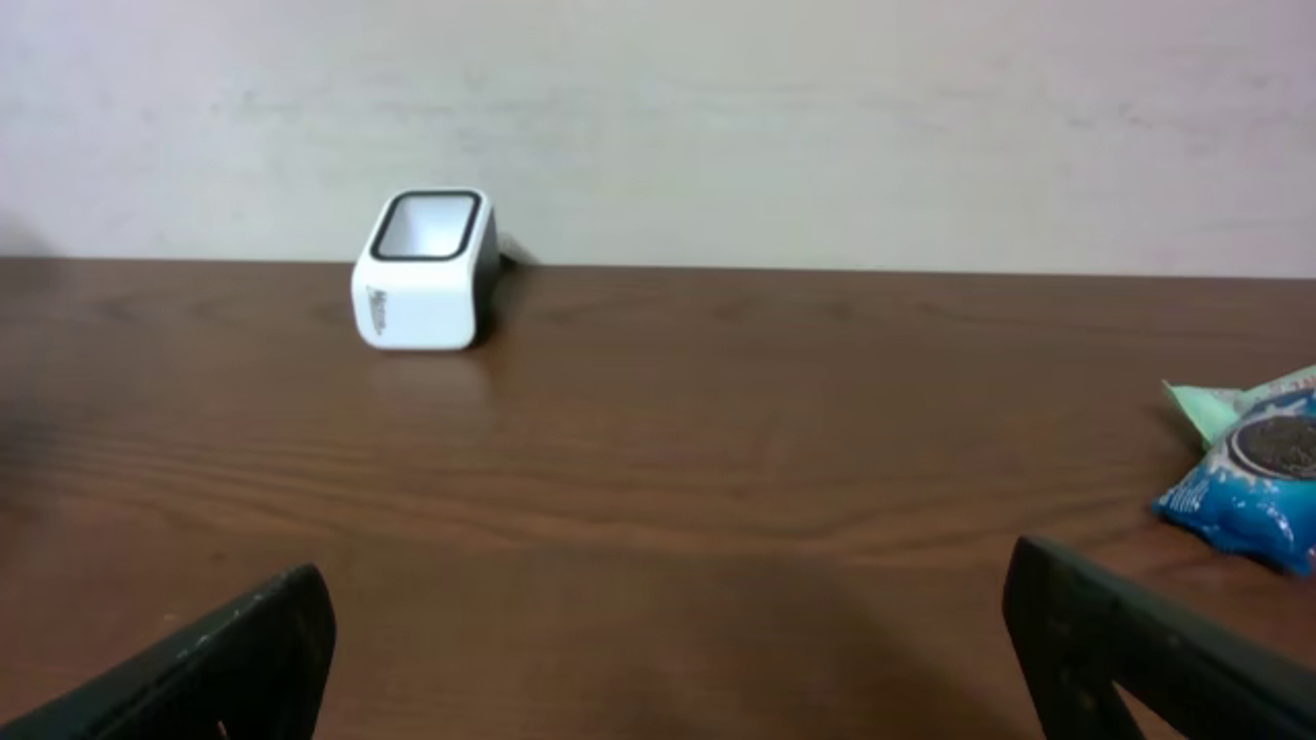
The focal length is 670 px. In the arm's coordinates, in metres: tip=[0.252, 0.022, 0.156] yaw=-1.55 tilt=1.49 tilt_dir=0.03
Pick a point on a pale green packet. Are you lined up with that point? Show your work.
Pale green packet: pixel (1214, 408)
Where the gripper would land if lowered straight down: below the image
Gap right in the image ≈ 0.314 m
Gap up in the image ≈ 0.253 m
Image right, in the arm's axes = (cos(yaw), sin(yaw)) = (cos(-1.55), sin(-1.55)) = (0.021, -1.000)
Image up, in the arm's axes = (-sin(yaw), cos(yaw)) = (1.000, 0.021)
Move = gap right · image right + gap up · image up = 0.314 · (0.021, -1.000) + 0.253 · (1.000, 0.021) = (0.260, -0.309) m
Target = tip + move = (0.252, 0.022) + (0.260, -0.309) = (0.512, -0.287) m
Length of the move = √(0.260² + (-0.309)²) = 0.404 m
Lined up (within 0.02 m)? 0.404 ≥ 0.02, so no
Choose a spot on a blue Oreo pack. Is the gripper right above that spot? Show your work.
Blue Oreo pack: pixel (1245, 496)
Where the gripper would land if lowered straight down: below the image
Gap right in the image ≈ 0.276 m
Gap up in the image ≈ 0.178 m
Image right, in the arm's axes = (cos(yaw), sin(yaw)) = (cos(-1.55), sin(-1.55)) = (0.021, -1.000)
Image up, in the arm's axes = (-sin(yaw), cos(yaw)) = (1.000, 0.021)
Move = gap right · image right + gap up · image up = 0.276 · (0.021, -1.000) + 0.178 · (1.000, 0.021) = (0.184, -0.272) m
Target = tip + move = (0.252, 0.022) + (0.184, -0.272) = (0.436, -0.250) m
Length of the move = √(0.184² + (-0.272)²) = 0.328 m
Lined up (within 0.02 m)? 0.328 ≥ 0.02, so no
